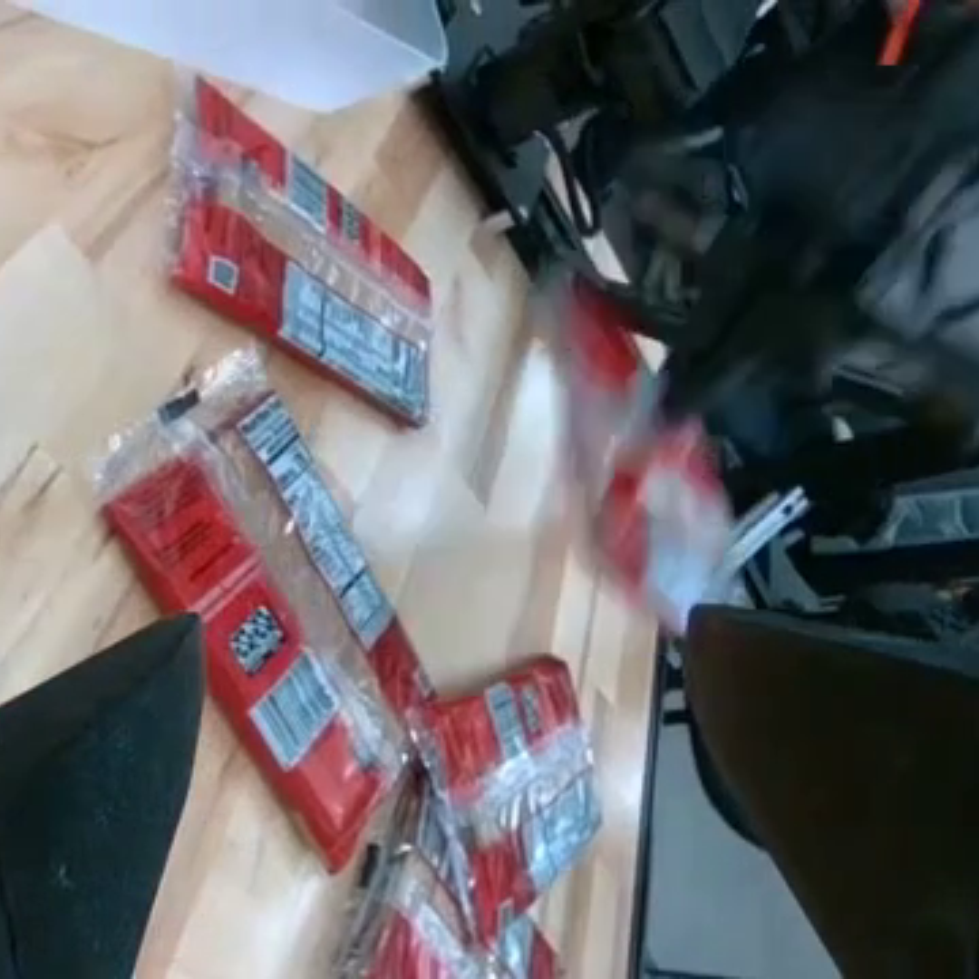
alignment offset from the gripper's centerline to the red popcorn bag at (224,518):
left by 6.3 cm, then down by 6.4 cm
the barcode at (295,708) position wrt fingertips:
left by 3.6 cm, then down by 13.2 cm, then forward by 18.9 cm
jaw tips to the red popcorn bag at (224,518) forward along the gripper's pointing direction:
21.2 cm
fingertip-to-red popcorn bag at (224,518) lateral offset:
left by 6.3 cm
